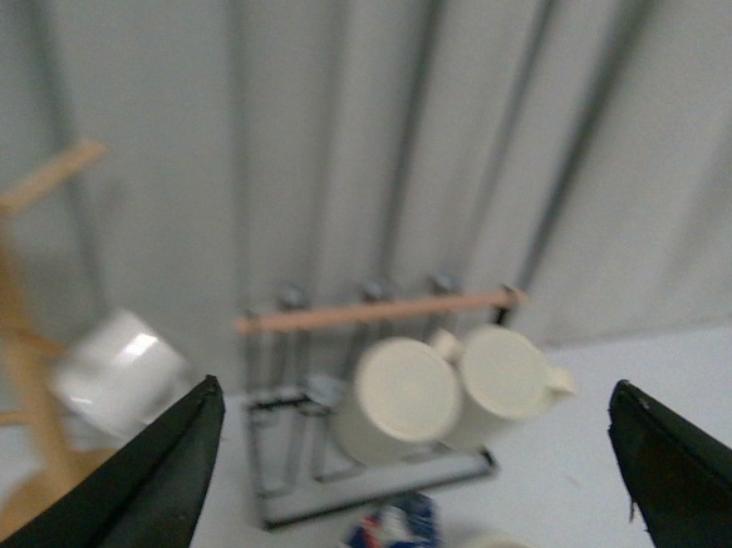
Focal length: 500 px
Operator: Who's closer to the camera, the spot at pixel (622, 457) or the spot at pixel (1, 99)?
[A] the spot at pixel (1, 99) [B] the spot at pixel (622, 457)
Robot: B
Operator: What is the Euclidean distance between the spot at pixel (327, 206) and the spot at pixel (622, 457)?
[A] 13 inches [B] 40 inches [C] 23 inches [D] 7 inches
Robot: A
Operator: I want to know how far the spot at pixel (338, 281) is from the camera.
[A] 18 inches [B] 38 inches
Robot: A
